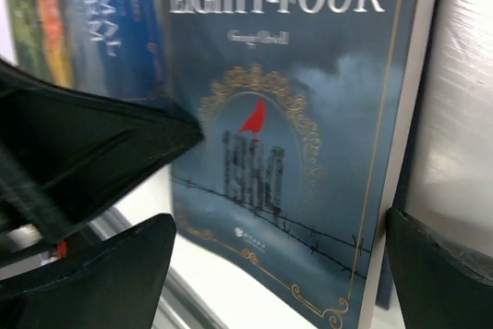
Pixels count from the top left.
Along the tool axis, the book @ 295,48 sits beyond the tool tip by 5 centimeters.
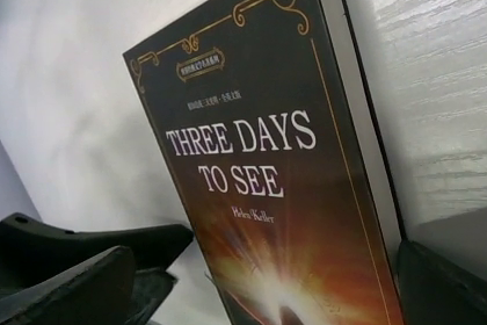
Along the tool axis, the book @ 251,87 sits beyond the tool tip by 5 centimeters.
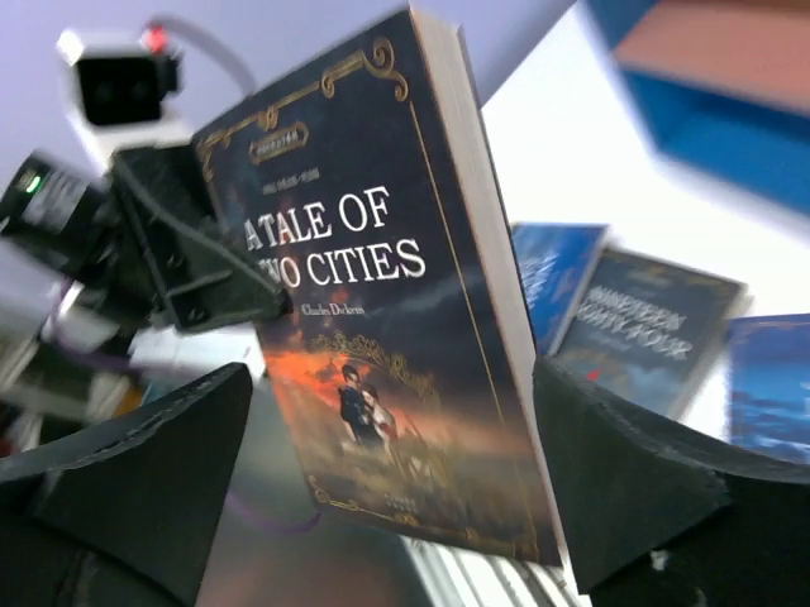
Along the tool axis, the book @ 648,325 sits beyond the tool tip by 18 centimeters.
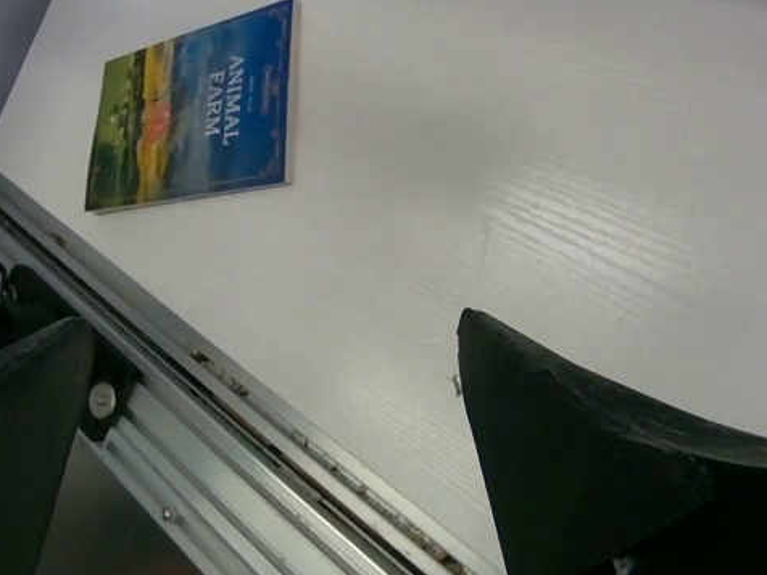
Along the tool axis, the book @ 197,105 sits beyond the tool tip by 32 centimeters.
